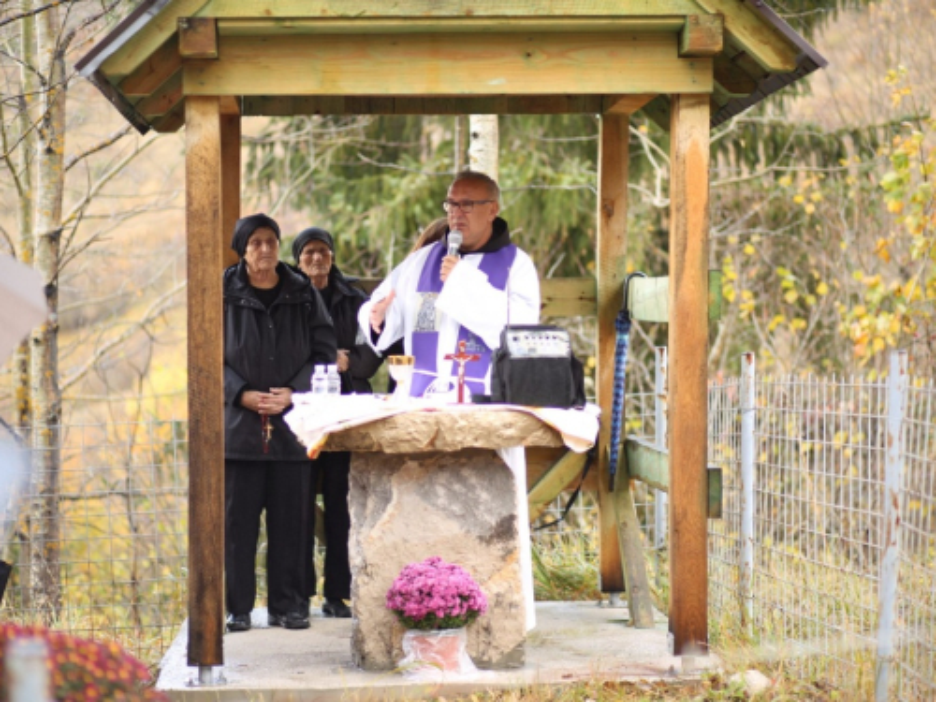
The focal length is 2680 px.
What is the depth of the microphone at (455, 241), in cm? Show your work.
Edge pixels: (455, 229), (455, 256)
True size parallel to the image plane: about 12.2 cm
Apparent size = 256 - 229 = 27 px
Distance from the camera = focal length * true size / apparent size = 2680 * 12.2 / 27 = 1211.0 cm
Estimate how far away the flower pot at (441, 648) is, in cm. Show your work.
Edge pixels: (398, 665), (472, 662)
True size parallel to the image plane: about 31.5 cm
Apparent size = sqrt((472 - 398)^2 + (665 - 662)^2) = 74 px
Distance from the camera = focal length * true size / apparent size = 2680 * 31.5 / 74 = 1140.8 cm
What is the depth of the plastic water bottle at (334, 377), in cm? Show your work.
Edge pixels: (334, 363), (334, 394)
True size parallel to the image plane: about 14.4 cm
Apparent size = 394 - 363 = 31 px
Distance from the camera = focal length * true size / apparent size = 2680 * 14.4 / 31 = 1244.9 cm
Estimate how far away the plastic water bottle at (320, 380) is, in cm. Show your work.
Edge pixels: (319, 364), (319, 394)
True size parallel to the image plane: about 13.7 cm
Apparent size = 394 - 364 = 30 px
Distance from the camera = focal length * true size / apparent size = 2680 * 13.7 / 30 = 1223.9 cm
